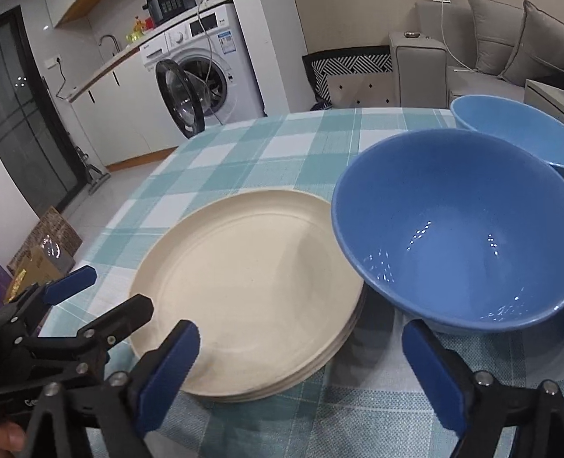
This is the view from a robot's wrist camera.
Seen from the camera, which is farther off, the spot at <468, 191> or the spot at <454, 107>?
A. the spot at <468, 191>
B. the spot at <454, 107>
B

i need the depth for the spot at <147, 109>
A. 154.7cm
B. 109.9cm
A

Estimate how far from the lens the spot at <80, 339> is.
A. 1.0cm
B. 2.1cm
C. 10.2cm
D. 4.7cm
C

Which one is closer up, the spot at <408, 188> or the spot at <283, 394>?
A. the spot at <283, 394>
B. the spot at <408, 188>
A

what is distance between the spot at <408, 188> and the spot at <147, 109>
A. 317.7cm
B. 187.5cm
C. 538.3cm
B

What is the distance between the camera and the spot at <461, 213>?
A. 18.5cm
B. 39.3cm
A

